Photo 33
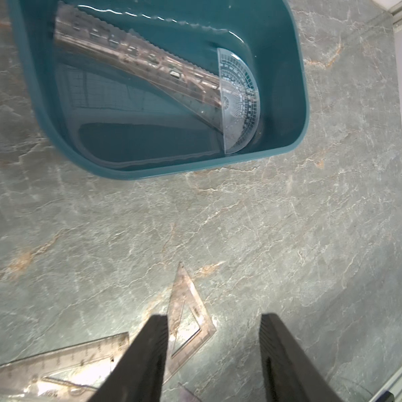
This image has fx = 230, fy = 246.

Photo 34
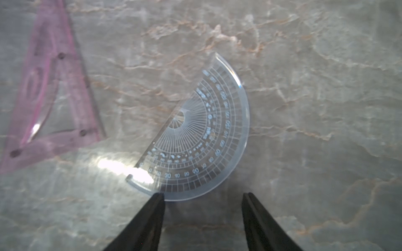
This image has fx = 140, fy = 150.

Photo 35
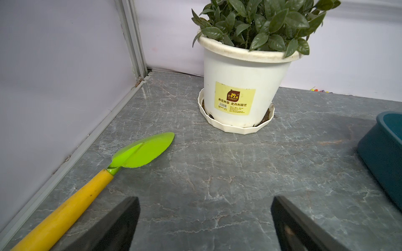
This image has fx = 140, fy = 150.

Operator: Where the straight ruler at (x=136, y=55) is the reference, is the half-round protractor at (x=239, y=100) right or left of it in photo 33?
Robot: right
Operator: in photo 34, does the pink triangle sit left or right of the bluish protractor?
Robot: left
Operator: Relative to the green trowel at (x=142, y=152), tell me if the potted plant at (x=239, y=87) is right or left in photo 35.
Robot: right
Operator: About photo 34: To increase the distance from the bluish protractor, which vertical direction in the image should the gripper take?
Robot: down
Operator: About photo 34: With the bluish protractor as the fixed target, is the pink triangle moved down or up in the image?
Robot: down
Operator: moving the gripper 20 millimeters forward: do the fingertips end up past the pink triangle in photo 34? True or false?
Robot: false
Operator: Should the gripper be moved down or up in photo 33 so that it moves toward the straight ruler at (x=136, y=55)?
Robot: up
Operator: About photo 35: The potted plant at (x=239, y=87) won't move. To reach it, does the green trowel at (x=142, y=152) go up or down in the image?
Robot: up
